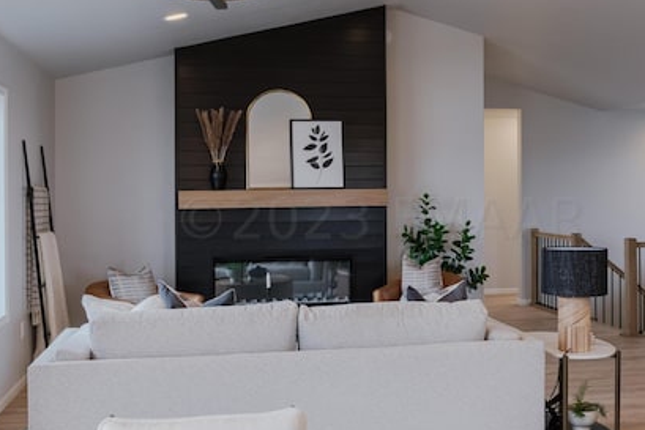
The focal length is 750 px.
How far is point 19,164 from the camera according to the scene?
19.2 ft

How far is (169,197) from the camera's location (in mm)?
7452

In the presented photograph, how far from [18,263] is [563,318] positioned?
13.0 feet

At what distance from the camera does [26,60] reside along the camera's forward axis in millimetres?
6050

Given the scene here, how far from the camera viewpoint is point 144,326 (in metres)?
3.41

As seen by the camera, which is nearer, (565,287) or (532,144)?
(565,287)

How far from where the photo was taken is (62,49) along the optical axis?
20.0 feet

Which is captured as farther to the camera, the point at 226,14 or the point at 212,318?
the point at 226,14

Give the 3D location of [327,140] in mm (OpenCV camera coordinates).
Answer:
(50, -702, 7105)

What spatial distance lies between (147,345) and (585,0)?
4345 millimetres

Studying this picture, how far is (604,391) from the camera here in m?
5.16

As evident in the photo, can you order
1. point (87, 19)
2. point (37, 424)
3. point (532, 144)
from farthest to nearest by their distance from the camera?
point (532, 144) → point (87, 19) → point (37, 424)

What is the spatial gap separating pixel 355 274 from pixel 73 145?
2958mm

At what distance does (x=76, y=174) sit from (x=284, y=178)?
2.00 meters

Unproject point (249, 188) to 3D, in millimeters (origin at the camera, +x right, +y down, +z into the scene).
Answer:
(-670, -250, 7060)

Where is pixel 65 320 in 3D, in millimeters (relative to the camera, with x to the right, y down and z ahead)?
(-2174, 899, 6551)

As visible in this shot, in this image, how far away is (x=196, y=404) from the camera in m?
3.34

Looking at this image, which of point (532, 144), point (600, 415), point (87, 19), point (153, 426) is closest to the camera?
point (153, 426)

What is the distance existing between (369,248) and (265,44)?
2.15 metres

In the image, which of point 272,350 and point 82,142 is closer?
point 272,350

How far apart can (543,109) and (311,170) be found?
12.8ft

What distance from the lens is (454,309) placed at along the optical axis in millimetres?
3610

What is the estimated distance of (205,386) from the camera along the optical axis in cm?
334
